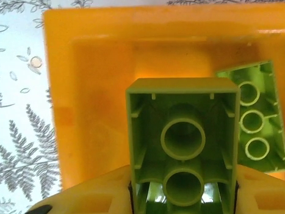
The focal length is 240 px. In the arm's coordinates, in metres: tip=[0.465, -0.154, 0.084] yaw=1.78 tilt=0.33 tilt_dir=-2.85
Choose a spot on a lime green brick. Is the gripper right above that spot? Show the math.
Lime green brick: pixel (182, 127)
Spot straight below the gripper: (182, 177)
Offset right in the picture ~ 0.000 m
Offset up in the picture ~ 0.020 m
Picture right, in the arm's axes = (cos(yaw), sin(yaw)) = (cos(1.78), sin(1.78)) = (-0.208, 0.978)
Picture up, in the arm's axes = (-sin(yaw), cos(yaw)) = (-0.978, -0.208)
Move = offset right * picture right + offset up * picture up = 0.000 * (-0.208, 0.978) + 0.020 * (-0.978, -0.208) = (-0.020, -0.004) m
New position = tip + move = (0.465, -0.154) + (-0.020, -0.004) = (0.445, -0.158) m
Length of the move = sqrt((-0.020)**2 + (-0.004)**2) = 0.02040 m
Lined up (within 0.02 m)? 0.02040 >= 0.02, so no
